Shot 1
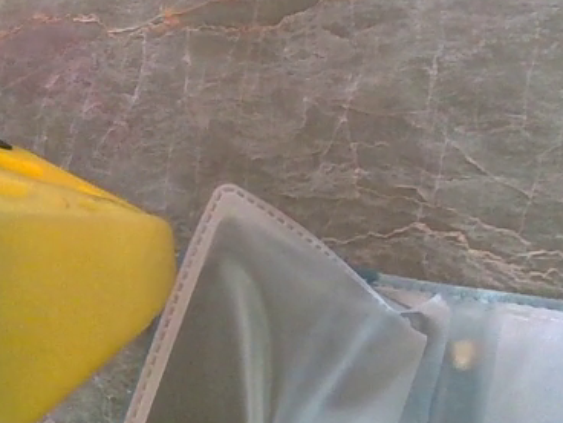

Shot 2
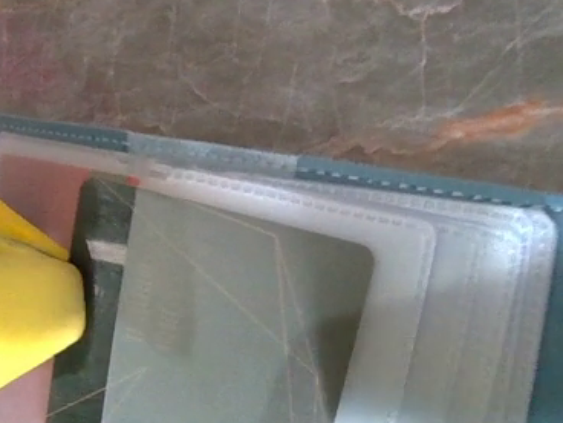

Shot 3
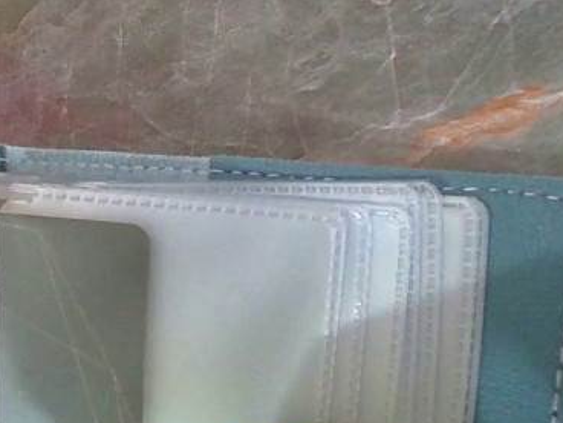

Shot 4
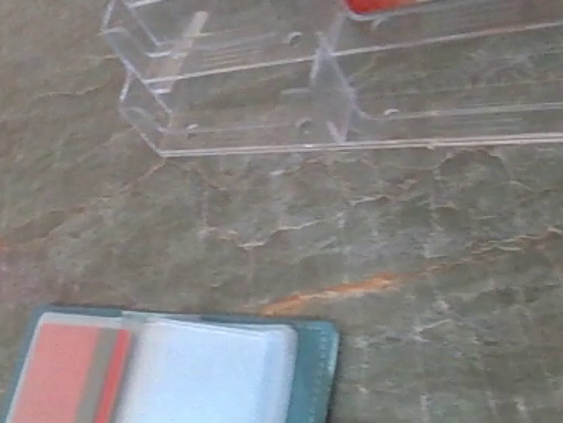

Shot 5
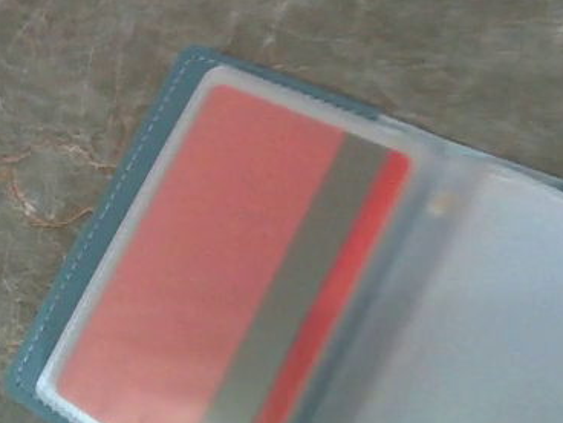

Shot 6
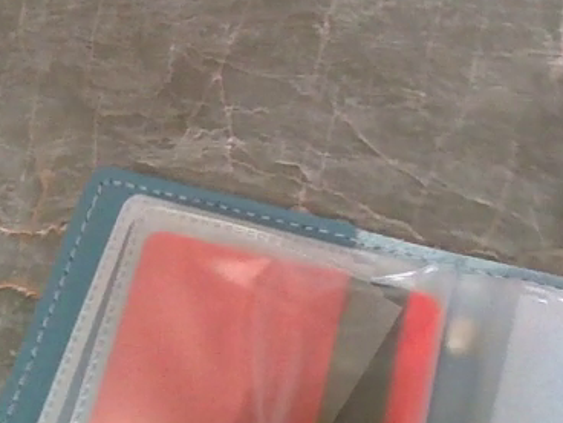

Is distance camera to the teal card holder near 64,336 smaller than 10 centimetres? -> no
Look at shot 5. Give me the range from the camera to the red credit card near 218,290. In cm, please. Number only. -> 13.7
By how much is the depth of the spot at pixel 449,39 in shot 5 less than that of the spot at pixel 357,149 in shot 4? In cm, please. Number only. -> 7.6
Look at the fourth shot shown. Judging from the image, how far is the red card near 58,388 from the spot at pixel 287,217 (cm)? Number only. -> 11.7
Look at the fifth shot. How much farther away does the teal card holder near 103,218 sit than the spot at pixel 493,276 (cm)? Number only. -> 3.6
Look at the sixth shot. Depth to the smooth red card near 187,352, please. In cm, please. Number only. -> 11.3
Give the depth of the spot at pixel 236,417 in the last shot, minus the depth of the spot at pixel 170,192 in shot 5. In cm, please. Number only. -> -4.0
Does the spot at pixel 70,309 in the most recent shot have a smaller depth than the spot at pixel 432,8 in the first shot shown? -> yes
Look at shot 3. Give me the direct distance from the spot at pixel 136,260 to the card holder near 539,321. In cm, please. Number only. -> 5.8
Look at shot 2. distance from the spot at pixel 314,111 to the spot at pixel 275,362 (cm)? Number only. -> 6.1
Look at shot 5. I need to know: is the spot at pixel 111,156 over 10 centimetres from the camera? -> yes
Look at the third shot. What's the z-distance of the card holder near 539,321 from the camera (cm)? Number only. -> 7.7
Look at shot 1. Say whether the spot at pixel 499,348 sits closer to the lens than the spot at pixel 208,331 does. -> no
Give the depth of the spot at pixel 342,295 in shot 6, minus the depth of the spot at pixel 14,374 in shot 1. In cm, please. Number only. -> 4.0
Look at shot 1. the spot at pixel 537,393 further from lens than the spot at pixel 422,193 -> no
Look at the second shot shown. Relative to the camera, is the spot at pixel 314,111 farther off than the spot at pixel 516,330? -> yes
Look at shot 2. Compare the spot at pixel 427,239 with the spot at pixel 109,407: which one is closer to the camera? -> spot at pixel 427,239
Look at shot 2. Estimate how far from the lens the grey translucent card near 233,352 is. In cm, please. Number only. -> 11.3
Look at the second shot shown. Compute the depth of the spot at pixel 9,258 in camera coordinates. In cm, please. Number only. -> 10.6
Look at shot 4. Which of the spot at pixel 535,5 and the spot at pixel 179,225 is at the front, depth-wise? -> spot at pixel 535,5
